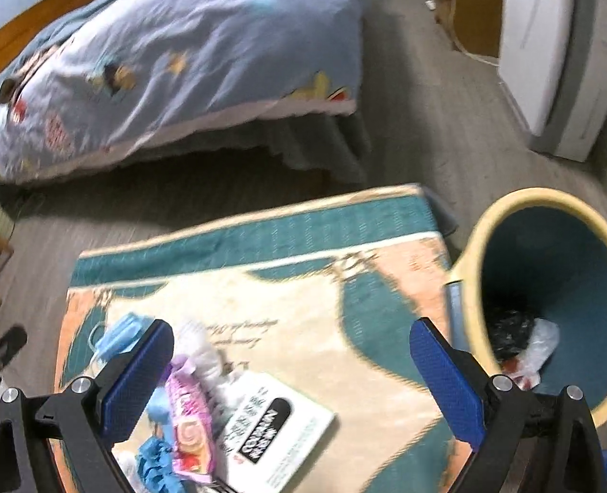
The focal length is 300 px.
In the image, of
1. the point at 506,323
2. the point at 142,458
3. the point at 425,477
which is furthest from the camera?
the point at 506,323

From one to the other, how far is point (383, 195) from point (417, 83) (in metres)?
0.76

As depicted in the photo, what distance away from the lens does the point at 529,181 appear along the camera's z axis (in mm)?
555

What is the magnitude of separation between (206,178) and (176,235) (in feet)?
1.48

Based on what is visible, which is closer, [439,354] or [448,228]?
[439,354]

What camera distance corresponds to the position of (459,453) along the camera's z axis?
174 mm

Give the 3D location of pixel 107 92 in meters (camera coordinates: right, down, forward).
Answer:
(-0.399, -0.317, 0.444)

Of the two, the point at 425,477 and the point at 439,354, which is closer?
the point at 439,354

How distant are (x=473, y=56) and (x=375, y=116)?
0.69 m

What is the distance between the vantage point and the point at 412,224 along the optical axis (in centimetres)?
29.2

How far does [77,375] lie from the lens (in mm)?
274

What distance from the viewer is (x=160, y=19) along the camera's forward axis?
0.33m

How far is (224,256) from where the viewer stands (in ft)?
1.06

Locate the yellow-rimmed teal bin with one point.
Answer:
(582, 274)

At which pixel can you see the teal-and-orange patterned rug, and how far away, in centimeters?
(367, 322), 25.6 centimeters

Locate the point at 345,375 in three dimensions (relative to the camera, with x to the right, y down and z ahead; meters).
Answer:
(0.037, 0.111, 0.236)

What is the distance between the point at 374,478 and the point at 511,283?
0.34m

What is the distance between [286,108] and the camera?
1.159 ft

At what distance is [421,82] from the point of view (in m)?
0.82
